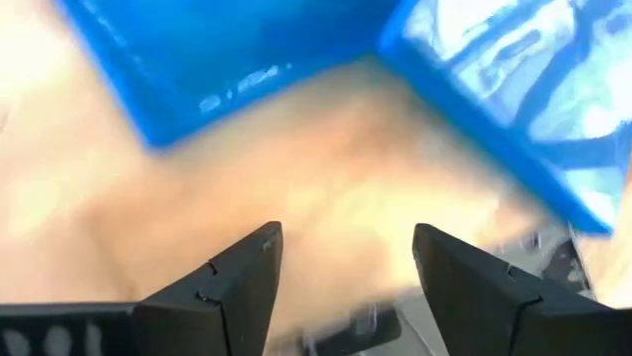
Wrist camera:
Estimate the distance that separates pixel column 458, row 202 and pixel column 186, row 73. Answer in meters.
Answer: Approximately 0.142 m
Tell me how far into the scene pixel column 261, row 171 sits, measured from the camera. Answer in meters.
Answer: Approximately 0.140 m
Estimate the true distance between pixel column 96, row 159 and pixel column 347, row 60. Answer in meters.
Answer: Approximately 0.115 m
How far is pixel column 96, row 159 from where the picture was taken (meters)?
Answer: Approximately 0.121 m
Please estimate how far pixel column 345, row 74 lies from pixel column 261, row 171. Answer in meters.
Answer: Approximately 0.064 m
